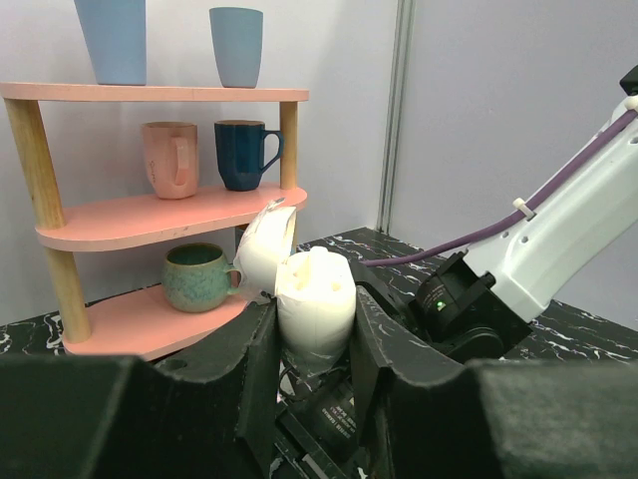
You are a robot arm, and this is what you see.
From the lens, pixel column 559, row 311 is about 70.8 centimeters away.
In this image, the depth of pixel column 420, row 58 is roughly 93.4 centimeters.
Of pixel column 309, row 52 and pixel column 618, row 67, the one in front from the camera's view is pixel column 618, row 67.
